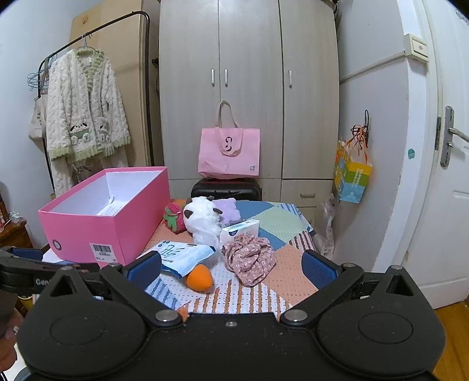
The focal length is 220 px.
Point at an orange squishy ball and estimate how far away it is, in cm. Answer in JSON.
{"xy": [199, 278], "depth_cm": 29.4}
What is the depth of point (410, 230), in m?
0.64
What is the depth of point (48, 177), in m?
1.25
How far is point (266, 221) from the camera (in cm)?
51.3
